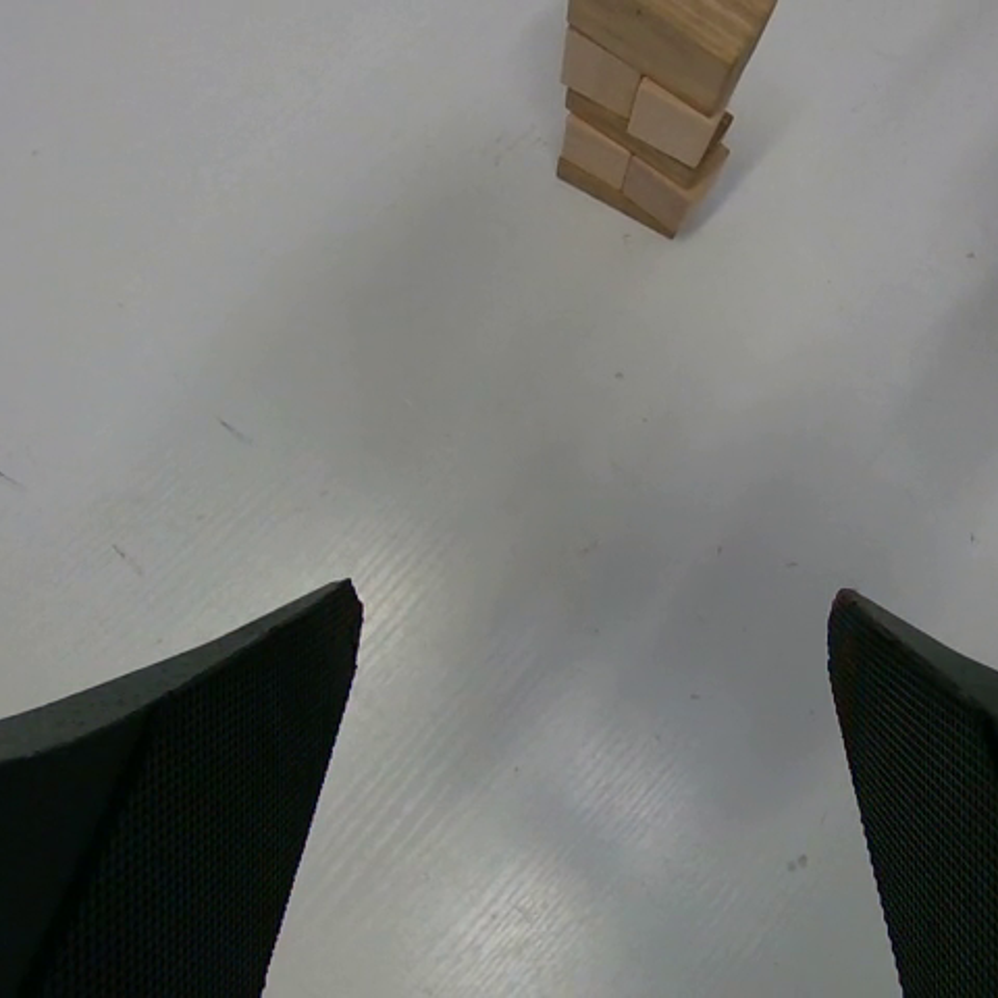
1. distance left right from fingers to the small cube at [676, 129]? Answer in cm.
right by 2.3 centimeters
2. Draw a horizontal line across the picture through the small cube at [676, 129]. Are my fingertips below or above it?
below
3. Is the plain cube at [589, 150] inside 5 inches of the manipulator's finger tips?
no
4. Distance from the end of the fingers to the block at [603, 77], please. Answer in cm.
around 21.9 centimeters
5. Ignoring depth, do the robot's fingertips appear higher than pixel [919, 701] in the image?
yes
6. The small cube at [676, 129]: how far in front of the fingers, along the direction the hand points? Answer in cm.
around 20.8 centimeters
